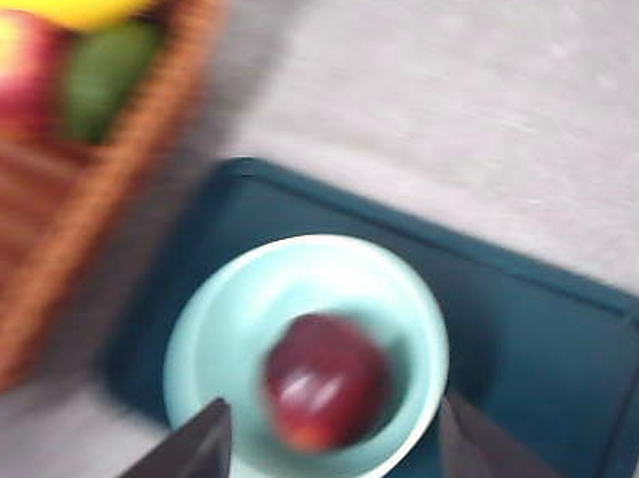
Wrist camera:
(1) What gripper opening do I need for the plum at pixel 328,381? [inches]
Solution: 2.2 in
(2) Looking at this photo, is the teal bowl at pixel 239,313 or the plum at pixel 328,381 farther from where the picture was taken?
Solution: the teal bowl
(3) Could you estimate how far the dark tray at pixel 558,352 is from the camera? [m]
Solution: 0.357 m
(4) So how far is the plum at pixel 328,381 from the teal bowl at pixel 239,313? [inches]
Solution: 2.7 in
